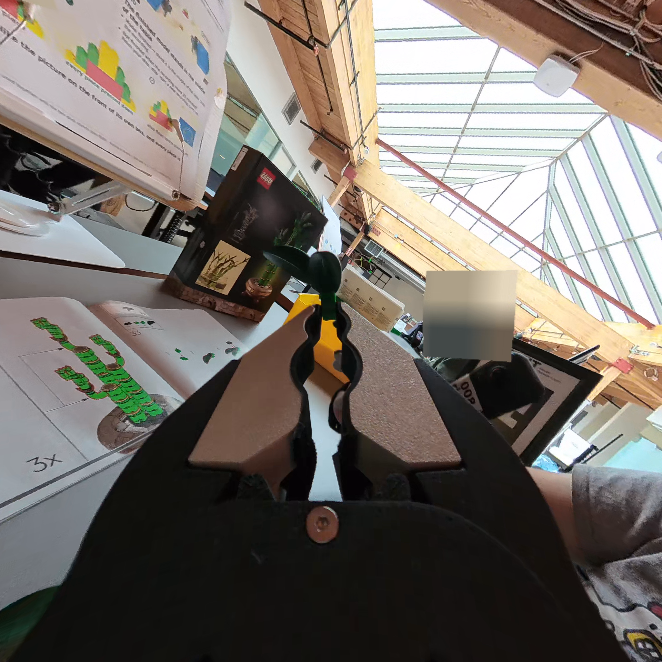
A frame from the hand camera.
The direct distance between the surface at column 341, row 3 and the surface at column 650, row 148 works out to 16.3 feet.
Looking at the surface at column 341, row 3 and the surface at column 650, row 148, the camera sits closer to the surface at column 341, row 3.
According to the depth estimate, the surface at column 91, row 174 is 6.4 feet from the camera.
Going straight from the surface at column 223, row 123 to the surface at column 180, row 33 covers 18.6 feet.
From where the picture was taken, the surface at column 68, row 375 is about 0.7 feet away.
